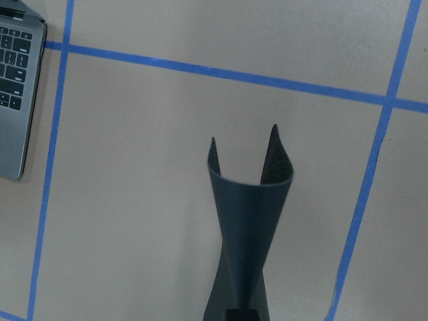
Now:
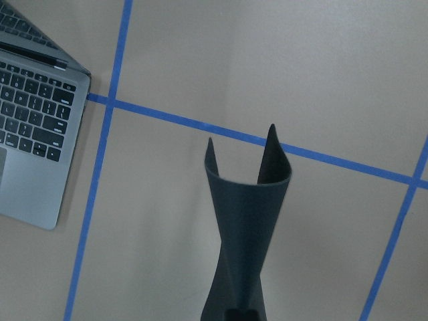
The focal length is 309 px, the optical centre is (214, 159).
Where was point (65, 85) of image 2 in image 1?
[23, 34]
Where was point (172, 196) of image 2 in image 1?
[127, 138]
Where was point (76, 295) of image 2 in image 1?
[43, 249]
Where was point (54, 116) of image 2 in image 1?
[14, 65]
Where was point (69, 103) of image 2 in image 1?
[27, 51]
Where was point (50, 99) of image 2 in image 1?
[10, 49]
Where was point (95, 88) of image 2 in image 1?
[51, 35]
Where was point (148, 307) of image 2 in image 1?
[110, 261]
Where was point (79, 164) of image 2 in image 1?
[40, 112]
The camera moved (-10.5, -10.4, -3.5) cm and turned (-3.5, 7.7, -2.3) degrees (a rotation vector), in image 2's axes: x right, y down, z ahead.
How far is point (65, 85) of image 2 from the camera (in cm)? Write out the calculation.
Match in image 1: (23, 34)
Lens distortion: small
Without the rotation = (23, 34) rotated by (3.5, -7.7, 2.3) degrees = (-41, -12)
Disparity in x = -41 - 65 = -106 px
Pixels from centre = -41 - 214 = -255 px
Depth = (focal length · move right - pixels from centre · move ahead) / disparity = (309 · (-10.5) - (-255) · (-3.5)) / (-106) = (-3244.5 - 892.5) / (-106) = -4137 / (-106) = 39.0 cm
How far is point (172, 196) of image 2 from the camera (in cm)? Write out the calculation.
Match in image 1: (127, 138)
Lens distortion: small
Without the rotation = (127, 138) rotated by (3.5, -7.7, 2.3) degrees = (81, 113)
Disparity in x = 81 - 172 = -91 px
Pixels from centre = 81 - 214 = -133 px
Depth = (focal length · move right - pixels from centre · move ahead) / disparity = (309 · (-10.5) - (-133) · (-3.5)) / (-91) = (-3244.5 - 465.5) / (-91) = -3710 / (-91) = 40.8 cm
